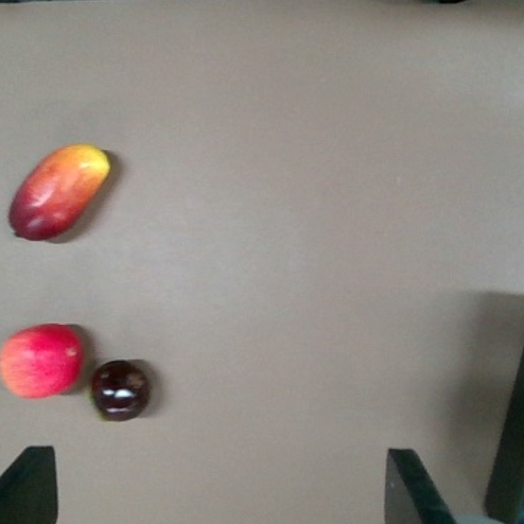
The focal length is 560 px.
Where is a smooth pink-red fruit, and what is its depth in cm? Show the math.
Position in the image: (41, 357)
Endpoints: (32, 326), (49, 395)
Size in pixels = sqrt((49 - 32)^2 + (395 - 326)^2) = 71 px
Actual size: about 7.0 cm
Distance from the camera = focal length * actual size / size in pixels = 560 * 7.0 / 71 = 55.2 cm
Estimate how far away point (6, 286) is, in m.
0.613
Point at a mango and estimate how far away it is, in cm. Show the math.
Position in the image: (54, 195)
Endpoints: (25, 237), (87, 145)
Size in pixels = sqrt((87 - 25)^2 + (237 - 145)^2) = 111 px
Actual size: about 11.2 cm
Distance from the camera = focal length * actual size / size in pixels = 560 * 11.2 / 111 = 56.5 cm
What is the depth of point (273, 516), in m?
0.567
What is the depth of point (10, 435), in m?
0.608
